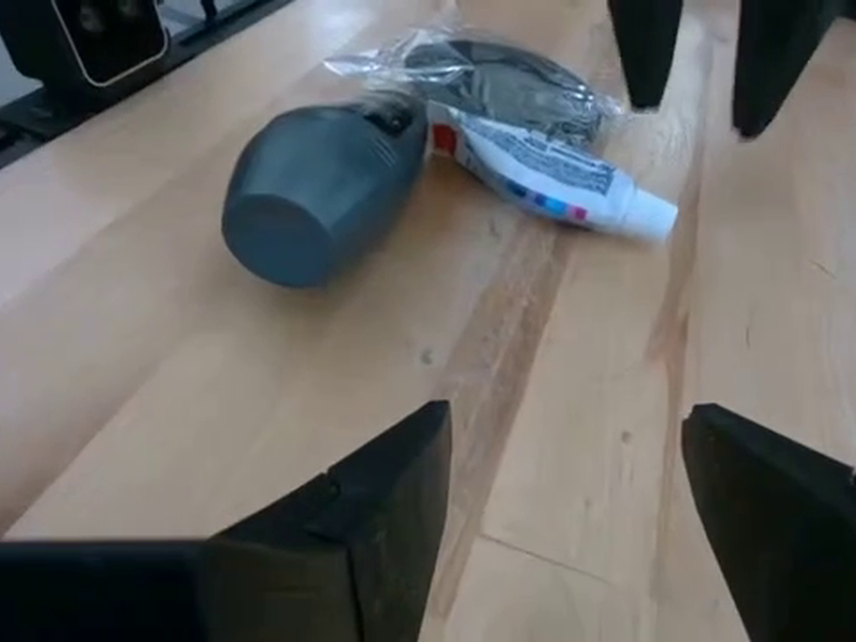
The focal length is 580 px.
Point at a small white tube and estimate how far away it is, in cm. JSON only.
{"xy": [550, 173], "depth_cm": 21.2}
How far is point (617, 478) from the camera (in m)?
0.16
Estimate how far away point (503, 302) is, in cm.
19.3
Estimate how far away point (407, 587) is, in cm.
7.9
